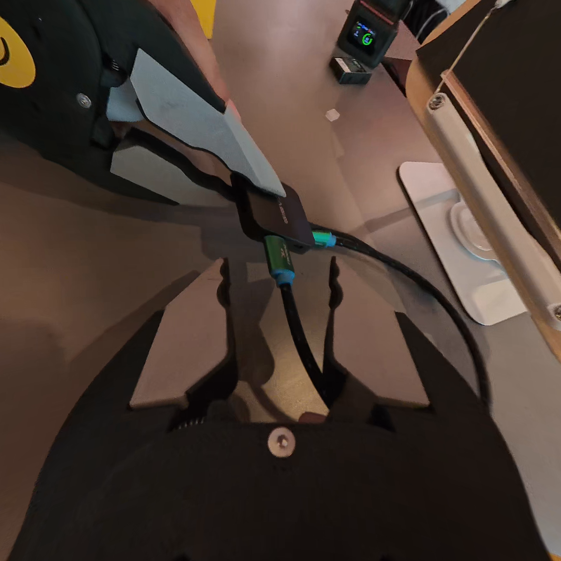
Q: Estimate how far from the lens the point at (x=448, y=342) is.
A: 9.4 inches
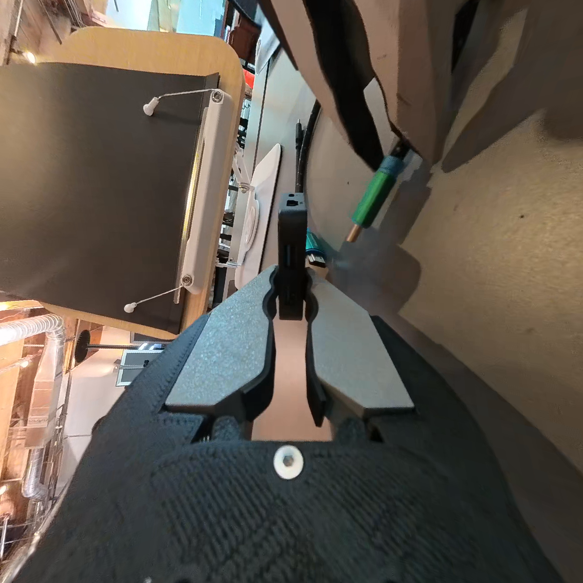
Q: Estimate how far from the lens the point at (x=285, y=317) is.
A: 5.2 inches
